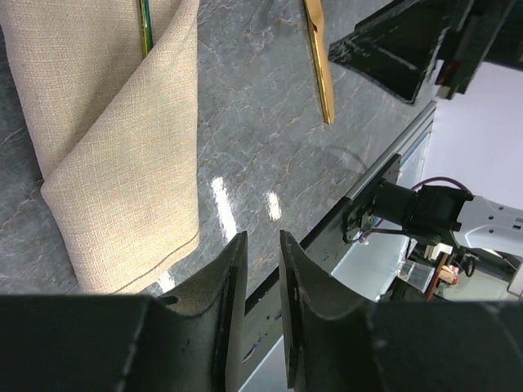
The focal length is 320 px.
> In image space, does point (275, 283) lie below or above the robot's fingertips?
Below
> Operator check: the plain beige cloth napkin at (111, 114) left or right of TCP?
Left
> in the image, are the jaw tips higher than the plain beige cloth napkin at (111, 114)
No
